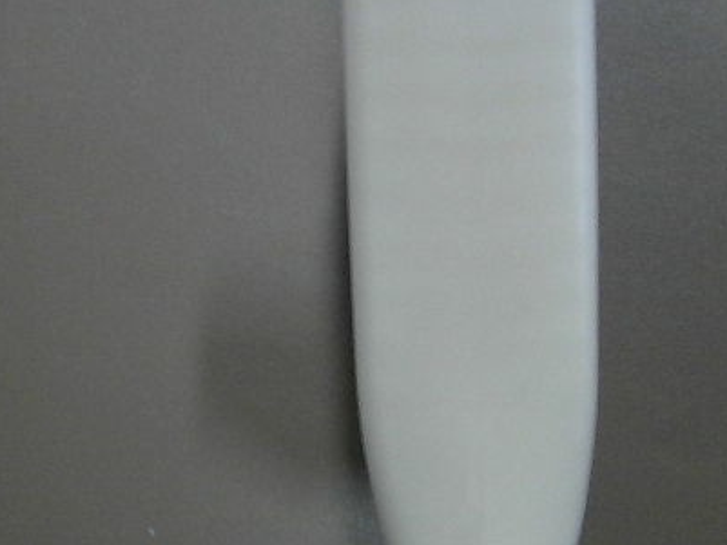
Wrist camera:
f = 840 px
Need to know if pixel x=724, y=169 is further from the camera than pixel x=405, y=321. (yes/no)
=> yes
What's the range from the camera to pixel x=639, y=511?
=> 8.1 inches
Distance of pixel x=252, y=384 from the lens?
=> 8.5 inches
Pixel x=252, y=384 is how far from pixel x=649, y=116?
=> 4.7 inches
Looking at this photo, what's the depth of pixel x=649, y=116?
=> 8.0 inches
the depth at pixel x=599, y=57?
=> 8.1 inches
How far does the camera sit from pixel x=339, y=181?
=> 8.4 inches
